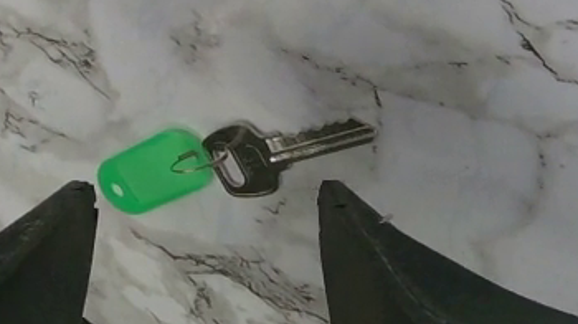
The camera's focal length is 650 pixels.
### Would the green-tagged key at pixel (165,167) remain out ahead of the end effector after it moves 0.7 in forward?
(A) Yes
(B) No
A

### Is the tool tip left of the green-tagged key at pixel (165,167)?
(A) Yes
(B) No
B

